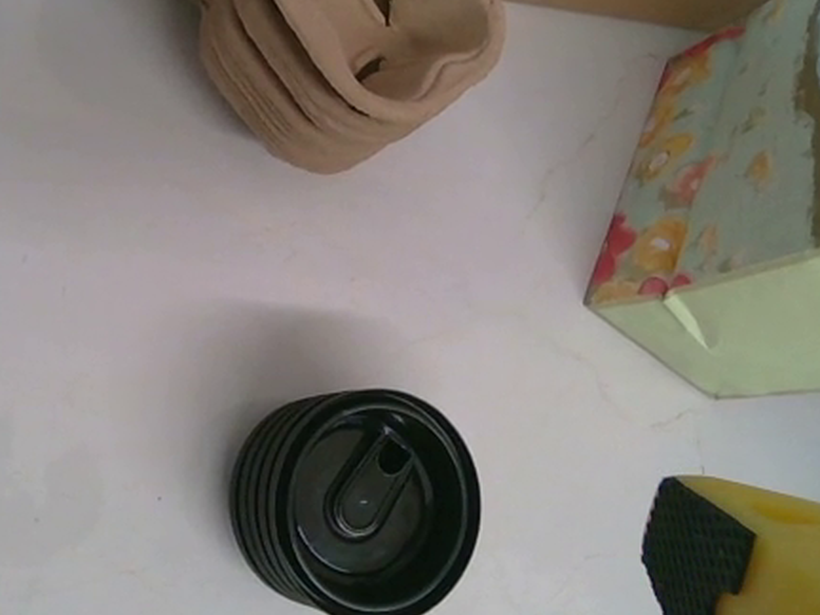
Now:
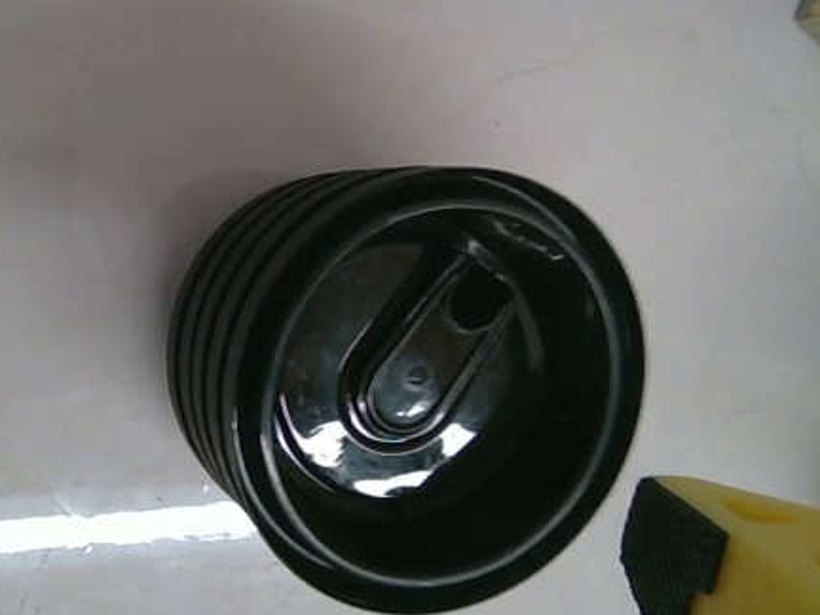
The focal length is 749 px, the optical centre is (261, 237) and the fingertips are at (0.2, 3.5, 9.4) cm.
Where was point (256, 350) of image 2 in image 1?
[284, 480]
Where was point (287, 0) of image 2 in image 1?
[288, 304]
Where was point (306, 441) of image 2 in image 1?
[309, 537]
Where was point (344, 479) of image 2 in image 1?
[331, 561]
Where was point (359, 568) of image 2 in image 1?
[345, 602]
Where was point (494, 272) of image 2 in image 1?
[400, 444]
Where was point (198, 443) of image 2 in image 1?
[251, 546]
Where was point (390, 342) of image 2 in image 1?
[348, 481]
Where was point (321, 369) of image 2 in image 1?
[314, 496]
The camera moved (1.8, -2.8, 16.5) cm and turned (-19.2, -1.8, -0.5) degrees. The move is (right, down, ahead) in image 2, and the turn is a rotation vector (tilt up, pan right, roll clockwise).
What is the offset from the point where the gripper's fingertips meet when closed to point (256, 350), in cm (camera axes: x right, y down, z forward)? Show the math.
Match in image 1: (284, 480)
Lens distortion: small
With the camera's turn undone = (284, 480) rotated by (19.2, 1.8, 0.5) degrees = (305, 221)
Shift in y = 221 − 350 = -129 px
Pixels from centre = 221 − 237 = -16 px
Depth = (focal length × move down − pixels from centre × move ahead) ÷ shift = (749 × (-2.8) − (-16) × 16.5) ÷ (-129) = (-2097.2 − (-264)) ÷ (-129) = -1833.2 ÷ (-129) = 14.2 cm
Right of the camera = (x − centre x) × depth ÷ focal length = (256 − 261) × 14.2 ÷ 749 = -0.1 cm
Down from the camera = (y − centre y) × depth ÷ focal length = (350 − 237) × 14.2 ÷ 749 = 2.1 cm
Offset = (right, down, depth) − fingertips = (-0.1, 2.1, 14.2) − (0.2, 3.5, 9.4) = (-0.3, -1.4, 4.8) cm
Would closing now pinch that exact spot? no
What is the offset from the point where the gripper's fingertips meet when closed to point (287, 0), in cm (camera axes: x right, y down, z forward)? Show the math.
Match in image 1: (288, 304)
Lens distortion: small
With the camera's turn undone = (288, 304) rotated by (19.2, 1.8, 0.5) degrees = (313, 49)
Shift in y = 49 − 0 = 49 px
Pixels from centre = 49 − 237 = -188 px
Depth = (focal length × move down − pixels from centre × move ahead) ÷ shift = (749 × (-2.8) − (-188) × 16.5) ÷ 49 = (-2097.2 − (-3102)) ÷ 49 = 1004.8 ÷ 49 = 20.5 cm
Right of the camera = (x − centre x) × depth ÷ focal length = (287 − 261) × 20.5 ÷ 749 = 0.7 cm
Down from the camera = (y − centre y) × depth ÷ focal length = (0 − 237) × 20.5 ÷ 749 = -6.5 cm
Offset = (right, down, depth) − fingertips = (0.7, -6.5, 20.5) − (0.2, 3.5, 9.4) = (0.5, -10.0, 11.1) cm
Would closing now pinch that exact spot? no
